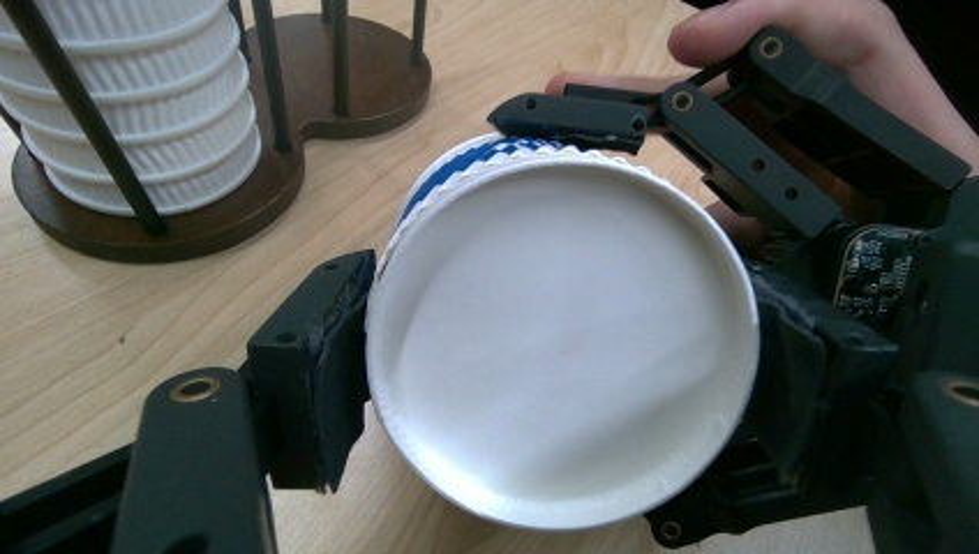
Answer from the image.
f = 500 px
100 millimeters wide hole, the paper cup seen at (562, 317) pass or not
Yep.

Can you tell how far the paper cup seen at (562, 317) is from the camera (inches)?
~3.1 inches.

